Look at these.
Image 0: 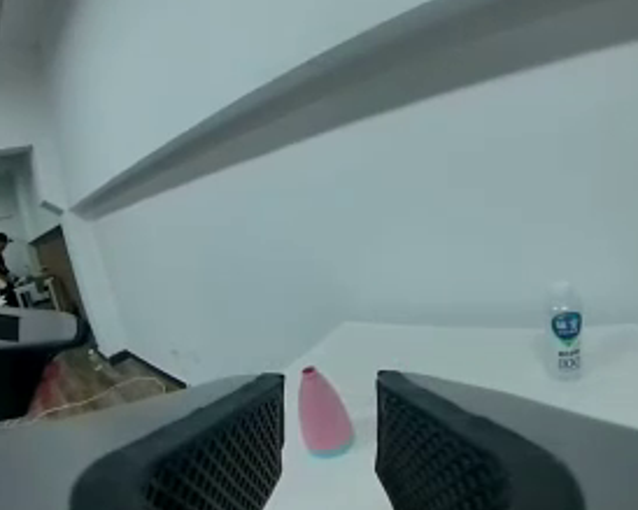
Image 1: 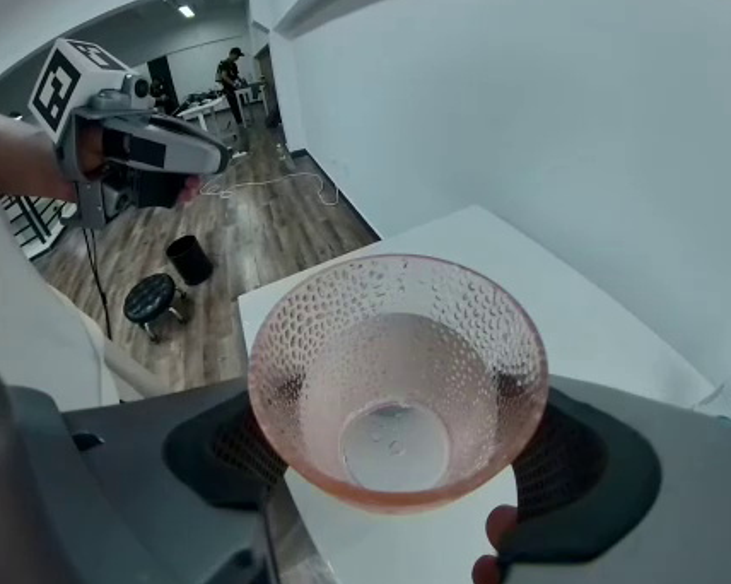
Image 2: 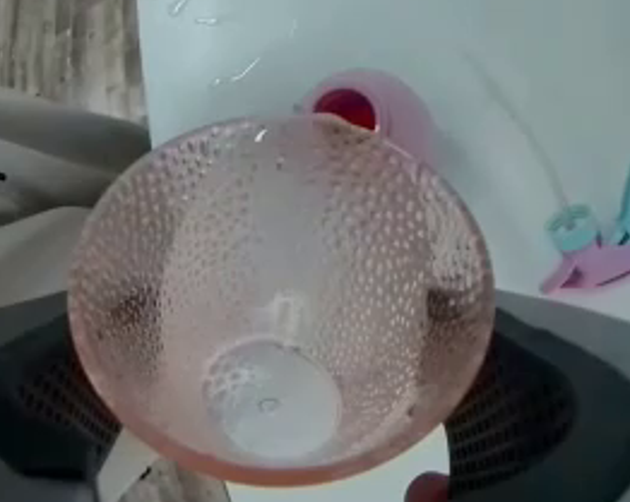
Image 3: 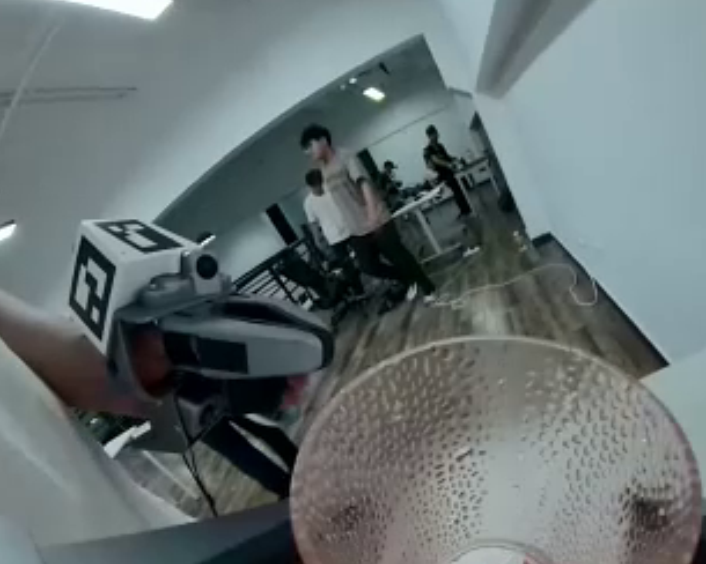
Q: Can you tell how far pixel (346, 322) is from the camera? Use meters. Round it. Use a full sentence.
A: The range from the camera to pixel (346, 322) is 4.4 meters.
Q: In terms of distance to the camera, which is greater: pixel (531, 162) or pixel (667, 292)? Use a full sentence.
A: Comparing pixel (667, 292) and pixel (531, 162), the more distant object is pixel (531, 162).
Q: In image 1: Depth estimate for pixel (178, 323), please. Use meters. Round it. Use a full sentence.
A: The distance from the camera to pixel (178, 323) is 1.5 meters.
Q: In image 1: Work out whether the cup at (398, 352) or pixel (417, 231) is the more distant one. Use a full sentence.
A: For the cup at (398, 352) versus pixel (417, 231), the deeper object is pixel (417, 231).
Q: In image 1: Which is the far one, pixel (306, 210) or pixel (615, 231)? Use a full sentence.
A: From the camera's viewpoint, the farther of pixel (306, 210) and pixel (615, 231) is pixel (306, 210).
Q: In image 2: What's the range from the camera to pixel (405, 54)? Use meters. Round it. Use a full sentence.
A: The distance from the camera to pixel (405, 54) is 0.2 meters.
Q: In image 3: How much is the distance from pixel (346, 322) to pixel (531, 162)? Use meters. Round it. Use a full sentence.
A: The direct distance between pixel (346, 322) and pixel (531, 162) works out to 2.8 meters.
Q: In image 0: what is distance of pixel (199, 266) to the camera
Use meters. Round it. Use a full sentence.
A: Pixel (199, 266) has a depth from the camera of 1.7 meters.
